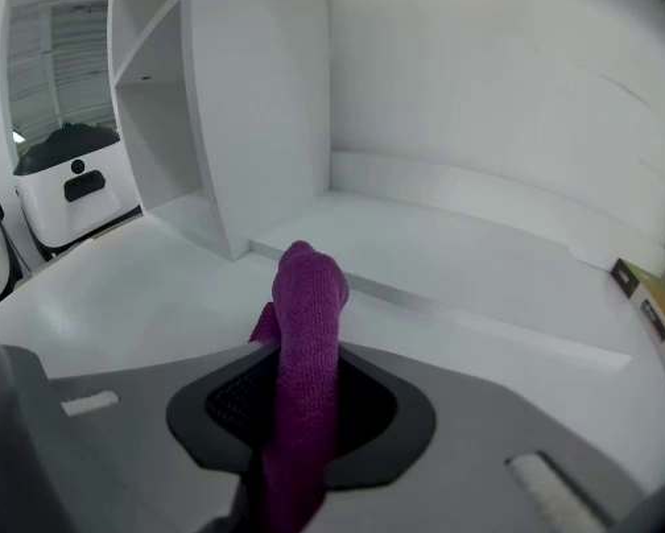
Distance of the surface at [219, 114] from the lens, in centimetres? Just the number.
11.6
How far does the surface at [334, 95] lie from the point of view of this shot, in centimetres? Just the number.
26.0
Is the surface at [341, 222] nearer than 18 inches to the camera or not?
yes
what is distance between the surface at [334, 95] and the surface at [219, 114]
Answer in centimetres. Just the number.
23.4
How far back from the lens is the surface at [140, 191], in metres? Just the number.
0.246
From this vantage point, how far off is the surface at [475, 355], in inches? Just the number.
4.7
